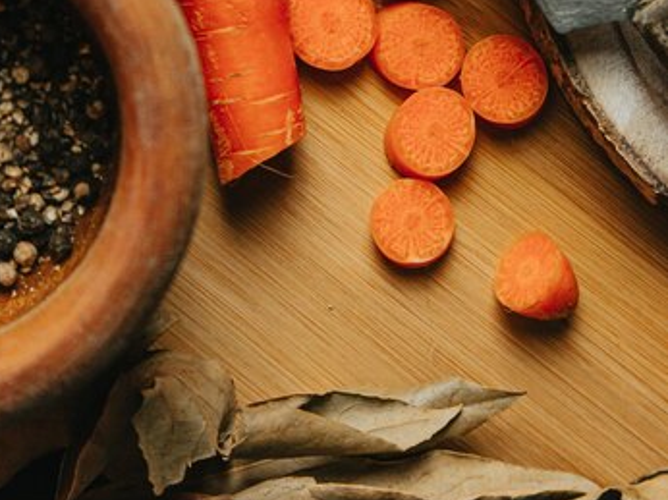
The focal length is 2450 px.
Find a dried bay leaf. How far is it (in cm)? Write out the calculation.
Position in the image: (412, 487)
Endpoints: (199, 499), (593, 483)
Size in pixels = √((593 − 199)² + (499 − 483)²) = 394 px
Real size ≈ 8.1 cm
Distance from the camera = focal length × real size / size in pixels = 2450 × 8.1 / 394 = 50.4 cm
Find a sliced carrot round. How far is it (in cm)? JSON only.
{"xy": [331, 20], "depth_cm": 52.1}
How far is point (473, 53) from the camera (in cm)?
52.2
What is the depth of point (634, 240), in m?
0.524
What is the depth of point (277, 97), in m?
0.517
